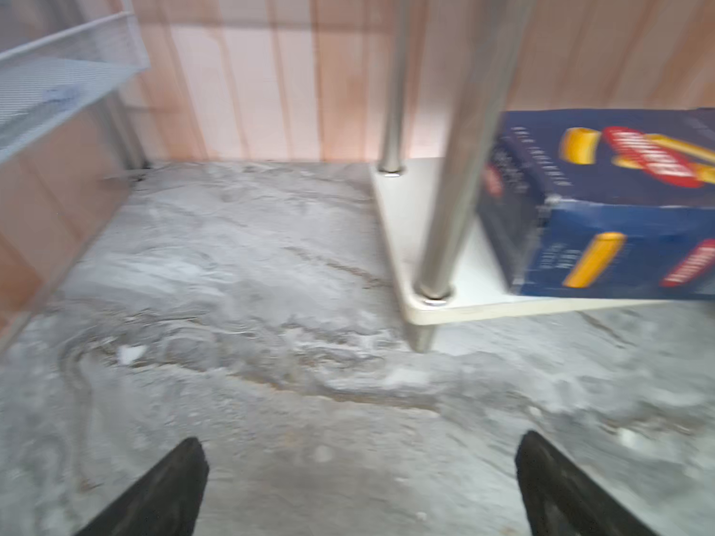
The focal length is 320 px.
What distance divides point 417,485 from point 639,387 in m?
0.197

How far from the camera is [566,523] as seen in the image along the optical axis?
76 mm

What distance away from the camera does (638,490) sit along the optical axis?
0.204 m

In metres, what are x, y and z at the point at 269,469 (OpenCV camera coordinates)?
(-0.058, 0.124, 0.211)

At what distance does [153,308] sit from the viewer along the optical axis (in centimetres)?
29.8

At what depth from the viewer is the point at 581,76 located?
45.0 centimetres

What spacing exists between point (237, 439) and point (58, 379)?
0.156m

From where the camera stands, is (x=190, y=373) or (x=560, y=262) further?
(x=190, y=373)

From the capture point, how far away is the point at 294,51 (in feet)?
1.399

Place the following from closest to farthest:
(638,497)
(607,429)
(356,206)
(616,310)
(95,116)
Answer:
(638,497), (607,429), (616,310), (356,206), (95,116)

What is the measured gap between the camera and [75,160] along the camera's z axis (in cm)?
40.7

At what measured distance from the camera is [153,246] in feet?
1.166

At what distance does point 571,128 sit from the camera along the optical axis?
0.257 m

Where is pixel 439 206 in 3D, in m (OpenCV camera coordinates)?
(0.047, -0.033, 0.181)

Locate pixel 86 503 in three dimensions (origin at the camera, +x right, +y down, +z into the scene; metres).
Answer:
(-0.167, 0.136, 0.198)

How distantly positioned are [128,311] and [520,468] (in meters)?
0.329

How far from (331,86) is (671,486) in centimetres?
51.2

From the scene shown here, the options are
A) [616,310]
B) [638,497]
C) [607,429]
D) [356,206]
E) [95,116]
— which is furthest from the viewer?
[95,116]

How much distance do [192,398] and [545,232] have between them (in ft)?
0.878

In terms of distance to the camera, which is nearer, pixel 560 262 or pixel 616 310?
pixel 560 262

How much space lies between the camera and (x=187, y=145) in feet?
1.664

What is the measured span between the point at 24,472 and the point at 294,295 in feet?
0.692

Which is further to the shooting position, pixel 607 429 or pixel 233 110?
pixel 233 110
